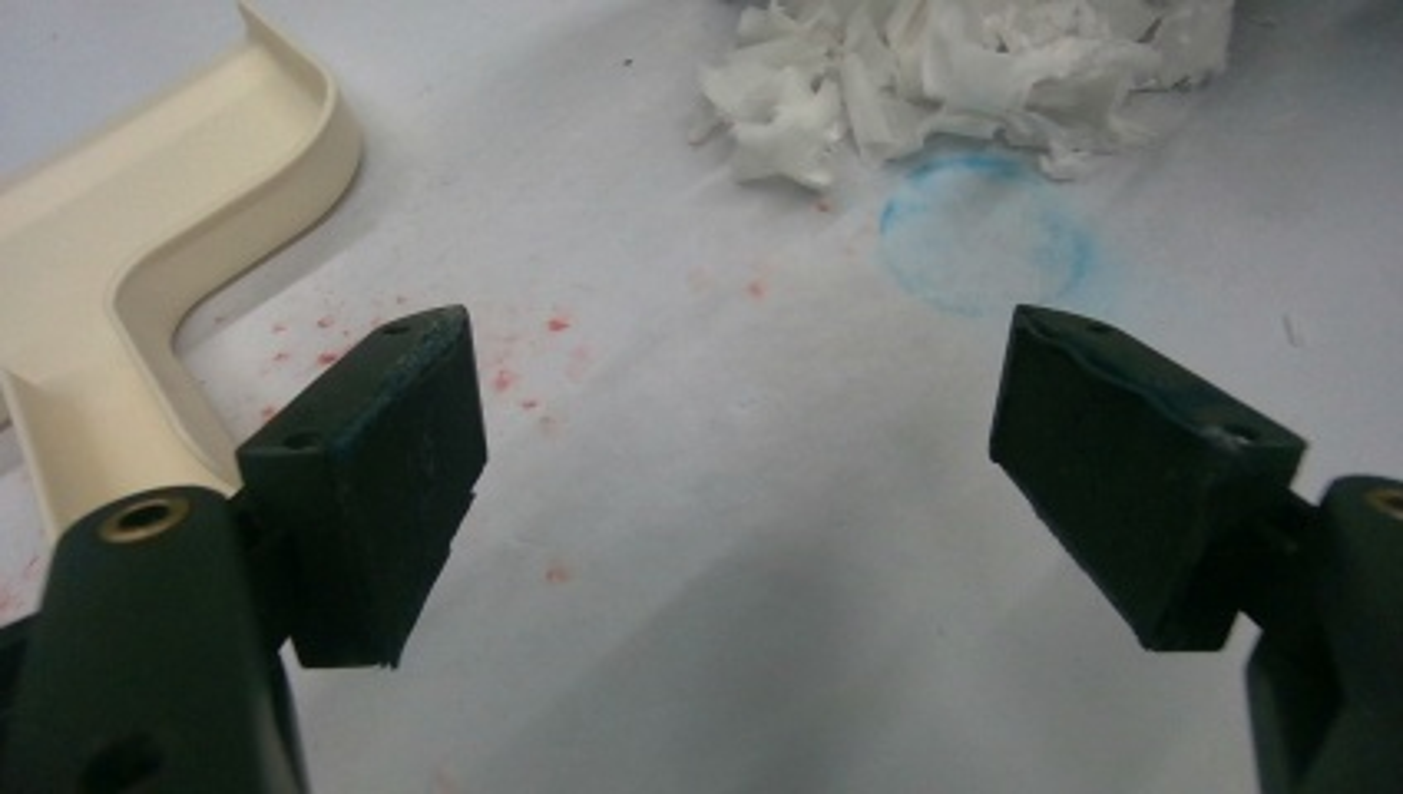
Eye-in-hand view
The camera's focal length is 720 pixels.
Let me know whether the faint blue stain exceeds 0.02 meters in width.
Yes
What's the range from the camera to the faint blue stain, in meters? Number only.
0.160
